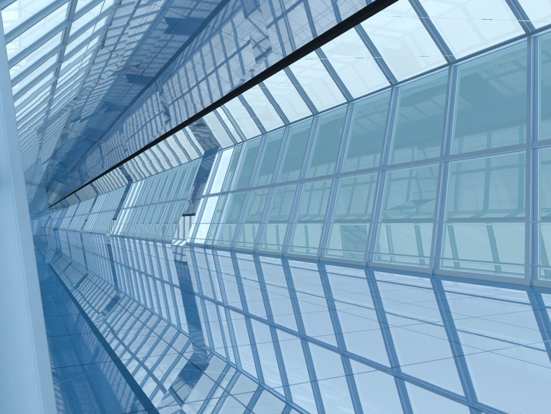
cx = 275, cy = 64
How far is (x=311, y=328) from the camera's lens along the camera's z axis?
4035 millimetres

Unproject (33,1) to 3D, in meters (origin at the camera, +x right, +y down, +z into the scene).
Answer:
(-4.01, -1.05, 7.54)

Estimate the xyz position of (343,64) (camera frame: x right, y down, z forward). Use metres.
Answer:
(1.31, -0.01, 8.84)

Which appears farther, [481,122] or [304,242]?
[481,122]

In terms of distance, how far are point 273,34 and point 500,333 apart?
15.3ft

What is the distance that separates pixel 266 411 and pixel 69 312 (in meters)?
3.34

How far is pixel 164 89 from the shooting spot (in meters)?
10.4

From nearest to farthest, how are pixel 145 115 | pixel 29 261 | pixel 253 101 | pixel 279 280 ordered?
1. pixel 29 261
2. pixel 279 280
3. pixel 253 101
4. pixel 145 115

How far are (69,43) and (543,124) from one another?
56.0 m

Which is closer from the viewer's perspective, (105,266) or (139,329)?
(139,329)

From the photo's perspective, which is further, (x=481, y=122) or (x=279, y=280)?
(x=481, y=122)

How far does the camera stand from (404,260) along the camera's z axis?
4229 cm

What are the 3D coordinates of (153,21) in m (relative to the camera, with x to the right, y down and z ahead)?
(-2.00, -0.70, 7.45)

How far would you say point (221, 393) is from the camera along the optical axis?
8.08 feet

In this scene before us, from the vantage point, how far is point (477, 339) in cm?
368

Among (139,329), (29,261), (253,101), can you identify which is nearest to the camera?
(29,261)

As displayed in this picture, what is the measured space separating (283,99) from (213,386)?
912 centimetres

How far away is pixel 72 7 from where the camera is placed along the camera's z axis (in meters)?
7.51

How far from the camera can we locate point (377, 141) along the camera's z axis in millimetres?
45862

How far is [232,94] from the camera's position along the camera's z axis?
411 inches

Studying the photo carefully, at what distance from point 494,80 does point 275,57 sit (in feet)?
171

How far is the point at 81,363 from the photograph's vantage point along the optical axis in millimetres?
2988

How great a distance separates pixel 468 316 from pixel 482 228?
160 feet
